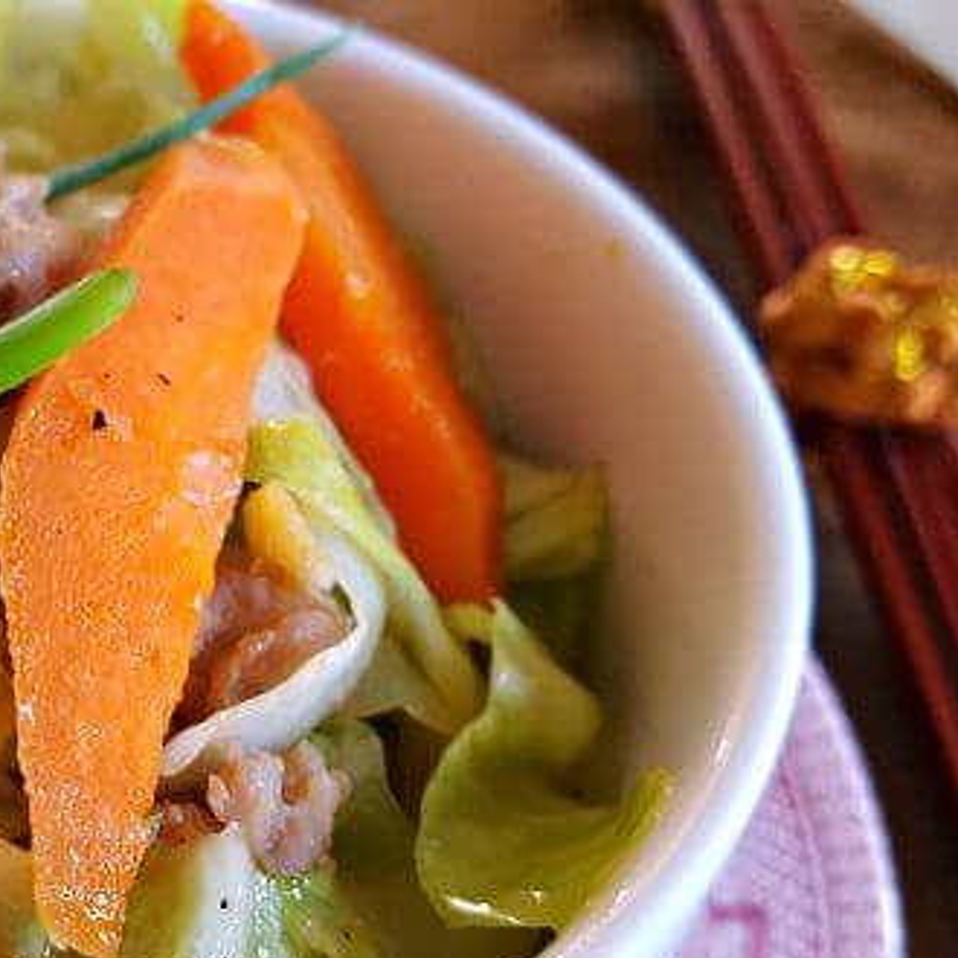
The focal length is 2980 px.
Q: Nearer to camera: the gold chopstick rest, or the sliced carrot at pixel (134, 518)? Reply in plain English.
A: When the gold chopstick rest and the sliced carrot at pixel (134, 518) are compared by distance to the camera, the closer is the sliced carrot.
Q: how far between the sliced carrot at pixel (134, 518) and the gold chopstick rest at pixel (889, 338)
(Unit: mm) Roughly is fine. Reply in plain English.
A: The straight-line distance between the sliced carrot at pixel (134, 518) and the gold chopstick rest at pixel (889, 338) is 108 millimeters.
